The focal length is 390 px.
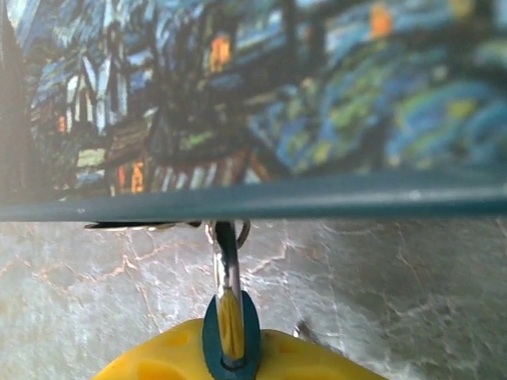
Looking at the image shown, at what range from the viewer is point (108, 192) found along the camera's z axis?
0.060 m

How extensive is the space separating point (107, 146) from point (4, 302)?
0.380 m

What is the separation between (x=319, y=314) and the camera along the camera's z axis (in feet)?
0.376

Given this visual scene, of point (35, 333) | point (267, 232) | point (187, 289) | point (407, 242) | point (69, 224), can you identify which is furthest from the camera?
point (35, 333)

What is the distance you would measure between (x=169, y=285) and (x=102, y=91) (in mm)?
121

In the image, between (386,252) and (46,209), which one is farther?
(386,252)

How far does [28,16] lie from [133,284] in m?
0.137

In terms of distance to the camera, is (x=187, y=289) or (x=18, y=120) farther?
(x=187, y=289)

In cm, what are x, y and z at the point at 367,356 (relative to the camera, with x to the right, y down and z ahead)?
(3.0, 4.4, 10.3)

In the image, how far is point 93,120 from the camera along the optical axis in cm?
6.4

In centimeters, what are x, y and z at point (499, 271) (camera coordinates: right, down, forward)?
(5.2, 1.7, 8.4)

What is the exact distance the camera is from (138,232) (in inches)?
7.43

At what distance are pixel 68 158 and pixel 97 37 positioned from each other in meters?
0.021

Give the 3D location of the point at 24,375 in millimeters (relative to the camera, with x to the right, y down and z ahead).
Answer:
(-184, 150, 305)

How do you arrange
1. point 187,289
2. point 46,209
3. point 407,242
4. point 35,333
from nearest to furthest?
1. point 46,209
2. point 407,242
3. point 187,289
4. point 35,333

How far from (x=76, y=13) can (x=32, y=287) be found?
0.955ft

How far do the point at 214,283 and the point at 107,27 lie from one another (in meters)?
0.106

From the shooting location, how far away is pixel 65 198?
68mm

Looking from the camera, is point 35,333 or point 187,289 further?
point 35,333

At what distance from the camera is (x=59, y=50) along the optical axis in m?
0.072

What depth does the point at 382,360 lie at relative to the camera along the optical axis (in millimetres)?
100

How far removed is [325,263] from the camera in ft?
0.374

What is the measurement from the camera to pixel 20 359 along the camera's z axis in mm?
313
